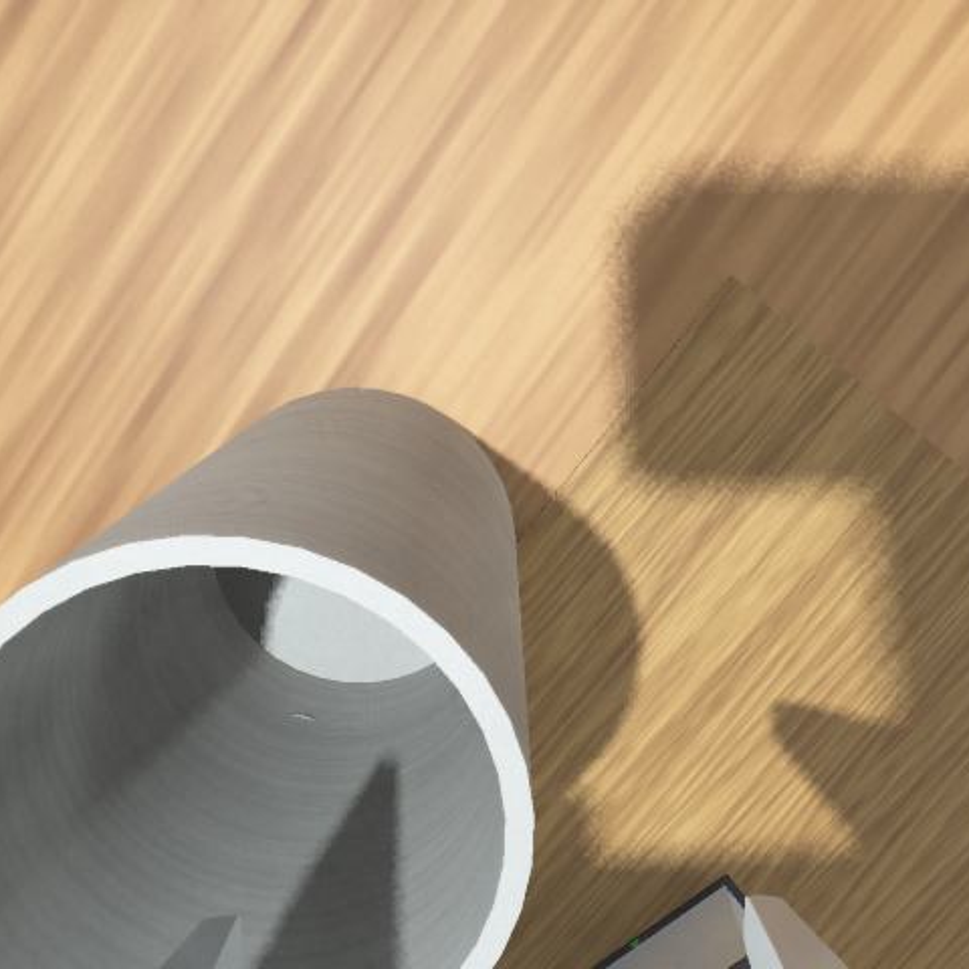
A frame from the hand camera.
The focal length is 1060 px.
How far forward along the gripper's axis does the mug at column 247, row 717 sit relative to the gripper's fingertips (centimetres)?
It's 8 centimetres.

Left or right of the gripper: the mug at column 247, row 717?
Left, no doubt.

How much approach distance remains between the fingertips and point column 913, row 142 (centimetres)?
Roughly 11 centimetres.

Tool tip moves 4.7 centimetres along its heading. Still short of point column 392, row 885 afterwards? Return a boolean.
False

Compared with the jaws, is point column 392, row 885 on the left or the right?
Confirmed: left.

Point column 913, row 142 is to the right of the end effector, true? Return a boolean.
True

